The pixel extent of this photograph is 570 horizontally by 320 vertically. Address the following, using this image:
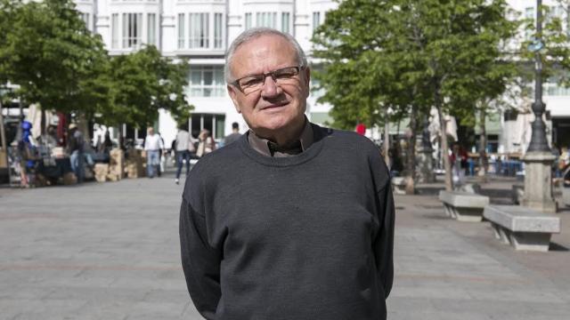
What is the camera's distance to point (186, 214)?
9.67ft

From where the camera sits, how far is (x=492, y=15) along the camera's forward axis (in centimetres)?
2070

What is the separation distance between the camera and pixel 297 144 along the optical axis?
113 inches

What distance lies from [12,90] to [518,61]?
1509 centimetres

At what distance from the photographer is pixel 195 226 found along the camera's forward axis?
2.95m

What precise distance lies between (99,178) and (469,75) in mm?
14912

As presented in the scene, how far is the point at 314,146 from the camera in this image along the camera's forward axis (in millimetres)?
2830

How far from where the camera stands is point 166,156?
2125 inches

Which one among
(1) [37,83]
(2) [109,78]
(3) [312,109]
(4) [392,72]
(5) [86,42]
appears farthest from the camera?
(3) [312,109]

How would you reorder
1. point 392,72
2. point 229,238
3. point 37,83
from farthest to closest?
point 37,83 > point 392,72 > point 229,238

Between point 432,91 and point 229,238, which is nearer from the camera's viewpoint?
point 229,238

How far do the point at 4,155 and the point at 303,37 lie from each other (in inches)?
1491

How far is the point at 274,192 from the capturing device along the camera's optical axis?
271 cm

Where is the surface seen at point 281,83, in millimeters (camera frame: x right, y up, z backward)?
(-9, 229, -2826)

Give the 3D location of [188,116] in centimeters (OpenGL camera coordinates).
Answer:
(-520, 237, -5116)

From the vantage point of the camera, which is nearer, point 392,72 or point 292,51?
point 292,51

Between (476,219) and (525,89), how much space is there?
2100 cm

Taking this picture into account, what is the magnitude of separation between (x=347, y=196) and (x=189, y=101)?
200 feet

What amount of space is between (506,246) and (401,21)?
9076 mm

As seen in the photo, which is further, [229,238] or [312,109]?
[312,109]

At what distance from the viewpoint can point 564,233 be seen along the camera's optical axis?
584 inches

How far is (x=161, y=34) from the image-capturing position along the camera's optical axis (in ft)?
208

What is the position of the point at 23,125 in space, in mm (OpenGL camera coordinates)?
(-6854, 899, -24922)
